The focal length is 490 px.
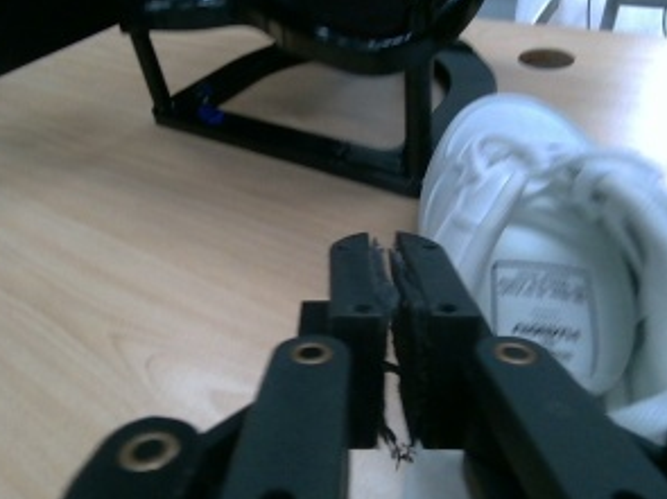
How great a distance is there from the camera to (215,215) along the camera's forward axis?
33.1 cm

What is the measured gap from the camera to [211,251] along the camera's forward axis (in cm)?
30.5

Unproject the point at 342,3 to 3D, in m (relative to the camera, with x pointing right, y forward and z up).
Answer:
(0.005, 0.279, 0.141)

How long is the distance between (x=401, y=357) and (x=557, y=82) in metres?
0.404

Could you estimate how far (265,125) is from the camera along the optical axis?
390mm

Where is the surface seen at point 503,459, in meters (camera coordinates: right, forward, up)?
(0.022, 0.064, -0.028)

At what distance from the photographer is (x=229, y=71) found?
47.6 cm

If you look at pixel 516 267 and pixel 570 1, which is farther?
pixel 570 1

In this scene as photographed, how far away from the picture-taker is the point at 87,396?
23.8 centimetres

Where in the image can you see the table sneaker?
[561, 269]

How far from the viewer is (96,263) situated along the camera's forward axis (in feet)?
1.014

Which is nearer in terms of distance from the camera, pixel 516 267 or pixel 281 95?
pixel 516 267

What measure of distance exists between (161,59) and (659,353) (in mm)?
561

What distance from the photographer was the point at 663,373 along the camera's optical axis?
11.0 cm

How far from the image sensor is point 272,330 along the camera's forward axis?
0.255 meters

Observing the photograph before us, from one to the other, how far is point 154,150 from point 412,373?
14.69 inches

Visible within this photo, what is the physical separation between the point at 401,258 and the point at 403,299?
0.015 m

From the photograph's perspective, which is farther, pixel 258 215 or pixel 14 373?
pixel 258 215
